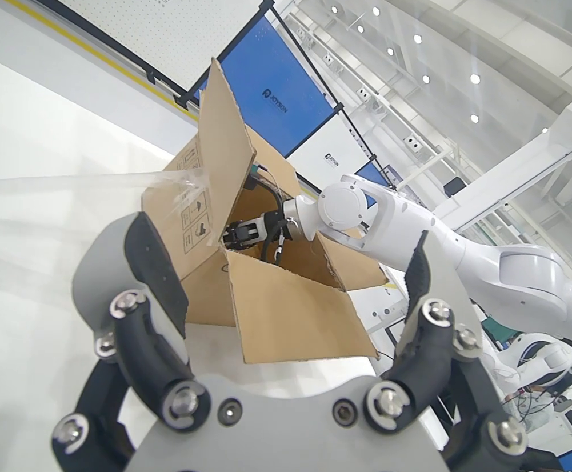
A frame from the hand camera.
Query: Find the real distance, not the image one, between the cardboard box at <288, 313> and pixel <238, 382>. In m, please.
Result: 0.19 m.
Query: Give the 3D distance separating pixel <543, 6> and pixel <496, 191>. In m, please.
Result: 4.14 m.
Query: From where this photo was taken, how far away is pixel <496, 191>? In m, please.
Result: 6.33 m.
Query: How far away does the cardboard box at <288, 313> sit from the point where this was shot? In m, please.
Result: 0.32 m.
Query: Please tell me the depth of pixel <64, 115> as seen from the camera. In m, please.
Result: 0.44 m.
